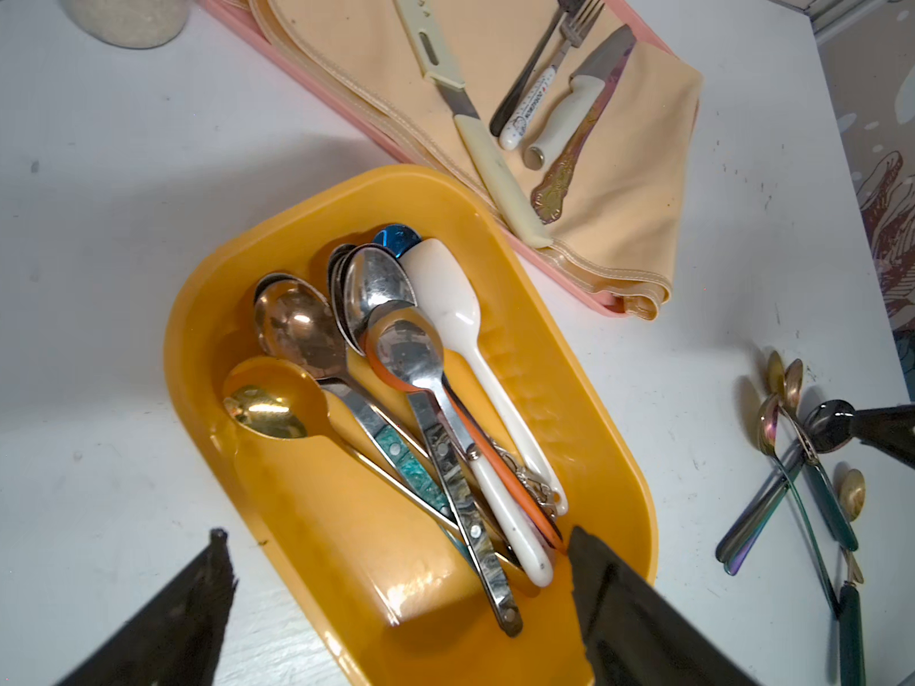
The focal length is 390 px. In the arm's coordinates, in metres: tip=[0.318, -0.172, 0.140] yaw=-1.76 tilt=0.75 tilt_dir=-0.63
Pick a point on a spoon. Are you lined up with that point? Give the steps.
Spoon: at (440, 282)
Going straight down, the gripper lands at: (317, 480)
Error right in the picture: about 0.062 m
Error up in the picture: about 0.102 m
Picture right, in the arm's axes = (cos(yaw), sin(yaw)) = (cos(-1.76), sin(-1.76)) = (-0.188, -0.982)
Picture up, in the arm's axes = (-sin(yaw), cos(yaw)) = (0.982, -0.188)
Move = error right * picture right + error up * picture up = 0.062 * (-0.188, -0.982) + 0.102 * (0.982, -0.188) = (0.089, -0.080) m
Target = tip + move = (0.318, -0.172) + (0.089, -0.080) = (0.407, -0.252) m
Length of the move = sqrt(0.089^2 + (-0.080)^2) = 0.120 m
Lined up (within 0.02 m)? 0.120 >= 0.02, so no
